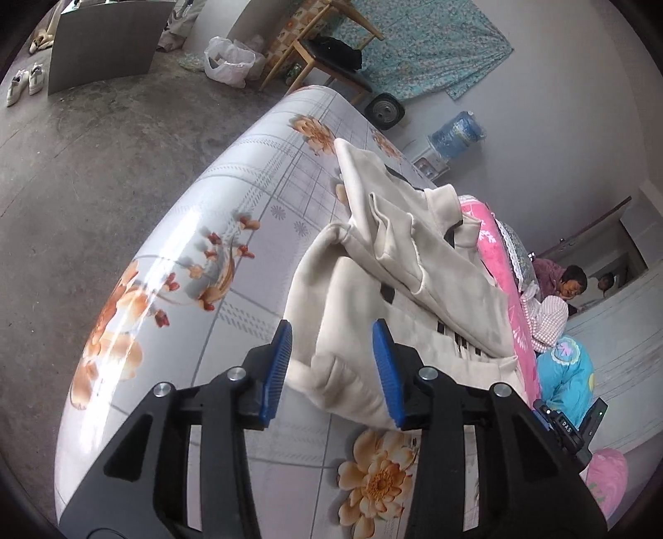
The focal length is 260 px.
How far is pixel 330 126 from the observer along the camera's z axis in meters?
0.34

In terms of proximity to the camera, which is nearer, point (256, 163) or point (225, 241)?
point (225, 241)

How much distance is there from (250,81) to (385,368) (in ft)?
5.19

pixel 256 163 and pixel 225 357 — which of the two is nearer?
pixel 225 357

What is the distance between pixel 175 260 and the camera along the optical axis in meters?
0.12

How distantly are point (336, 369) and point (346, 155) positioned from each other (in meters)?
0.24

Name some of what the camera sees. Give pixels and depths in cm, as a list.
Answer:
- folded cream jacket (356,332): 17.3 cm

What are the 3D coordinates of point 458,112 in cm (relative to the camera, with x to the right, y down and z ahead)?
(91.1, -110.0, 145.3)

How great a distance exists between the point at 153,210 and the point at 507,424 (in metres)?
0.77

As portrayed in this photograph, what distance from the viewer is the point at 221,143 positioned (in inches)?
32.51

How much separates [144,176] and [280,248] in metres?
0.70

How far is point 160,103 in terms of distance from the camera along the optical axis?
686mm

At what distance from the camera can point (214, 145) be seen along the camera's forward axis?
80.1cm

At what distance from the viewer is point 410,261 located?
240mm

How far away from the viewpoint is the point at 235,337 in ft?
0.43

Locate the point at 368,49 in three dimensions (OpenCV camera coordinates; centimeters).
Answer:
(23.7, -142.6, 123.1)

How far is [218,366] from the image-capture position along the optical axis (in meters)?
0.12

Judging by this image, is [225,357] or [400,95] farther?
[400,95]
